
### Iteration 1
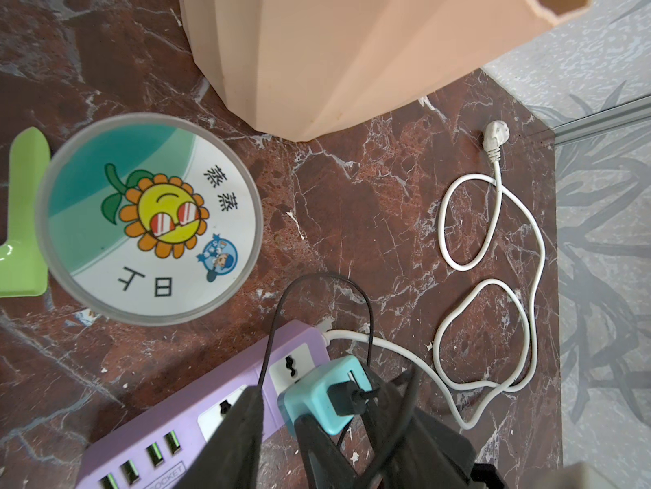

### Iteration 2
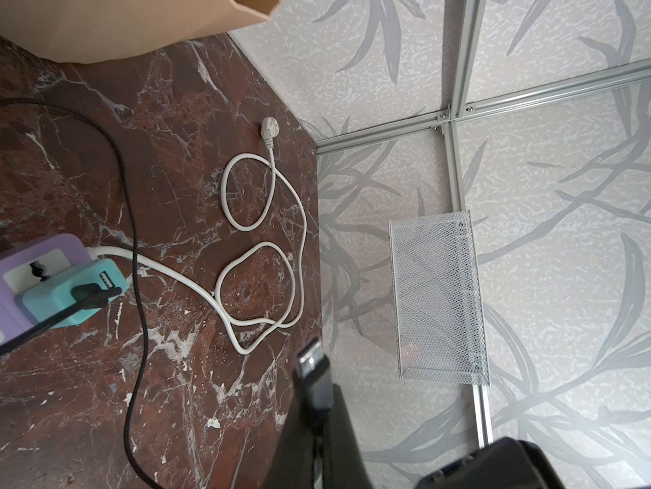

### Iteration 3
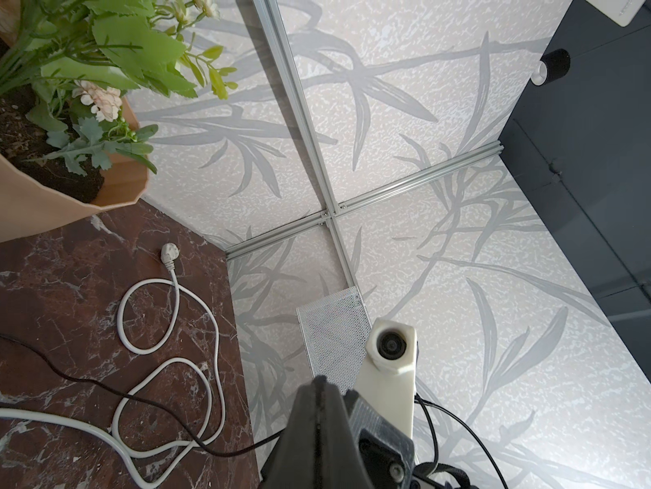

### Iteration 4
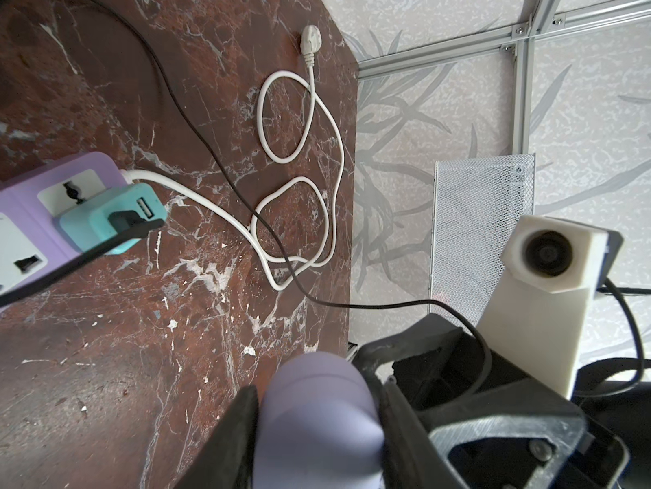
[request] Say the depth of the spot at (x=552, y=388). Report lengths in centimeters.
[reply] 13.6
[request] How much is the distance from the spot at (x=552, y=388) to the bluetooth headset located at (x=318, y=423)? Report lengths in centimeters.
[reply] 12.8
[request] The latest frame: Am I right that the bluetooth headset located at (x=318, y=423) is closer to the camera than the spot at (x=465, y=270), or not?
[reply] Yes.
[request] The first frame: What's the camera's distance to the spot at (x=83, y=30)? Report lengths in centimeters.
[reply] 16.8
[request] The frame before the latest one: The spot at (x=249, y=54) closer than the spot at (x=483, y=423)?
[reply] Yes.
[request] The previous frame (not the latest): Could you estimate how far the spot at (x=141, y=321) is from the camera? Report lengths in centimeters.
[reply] 47.4
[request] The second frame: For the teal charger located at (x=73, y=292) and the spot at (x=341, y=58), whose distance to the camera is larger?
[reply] spot at (x=341, y=58)
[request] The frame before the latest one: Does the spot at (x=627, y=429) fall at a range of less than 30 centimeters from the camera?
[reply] No.
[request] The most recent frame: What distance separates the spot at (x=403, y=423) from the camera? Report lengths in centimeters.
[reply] 7.4
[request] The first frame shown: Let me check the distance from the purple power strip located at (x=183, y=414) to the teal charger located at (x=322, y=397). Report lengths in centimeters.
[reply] 8.7
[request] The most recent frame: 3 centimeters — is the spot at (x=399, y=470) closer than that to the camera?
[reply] No.
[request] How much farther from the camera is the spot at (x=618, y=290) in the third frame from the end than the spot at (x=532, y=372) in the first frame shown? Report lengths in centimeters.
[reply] 13.5
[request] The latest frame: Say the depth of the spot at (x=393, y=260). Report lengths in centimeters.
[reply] 76.6
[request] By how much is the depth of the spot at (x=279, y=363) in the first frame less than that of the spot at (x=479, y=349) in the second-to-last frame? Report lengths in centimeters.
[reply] 54.0
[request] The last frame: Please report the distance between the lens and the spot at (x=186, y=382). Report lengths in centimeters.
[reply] 28.3
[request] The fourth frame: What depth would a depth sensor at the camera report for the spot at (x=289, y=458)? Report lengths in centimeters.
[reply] 7.6
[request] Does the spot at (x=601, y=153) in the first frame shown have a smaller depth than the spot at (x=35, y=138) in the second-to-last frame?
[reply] No.
